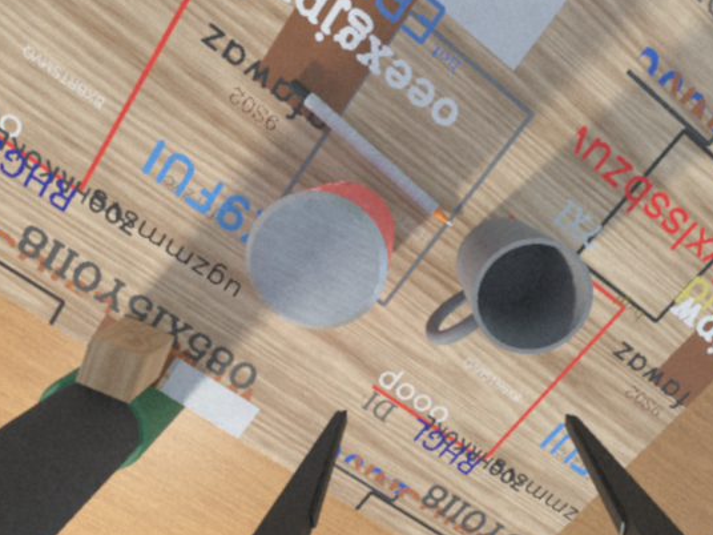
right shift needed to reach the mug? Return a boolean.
True
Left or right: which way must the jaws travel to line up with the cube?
Left.
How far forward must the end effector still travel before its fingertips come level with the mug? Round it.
20 cm.
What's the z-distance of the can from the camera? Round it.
22 cm.
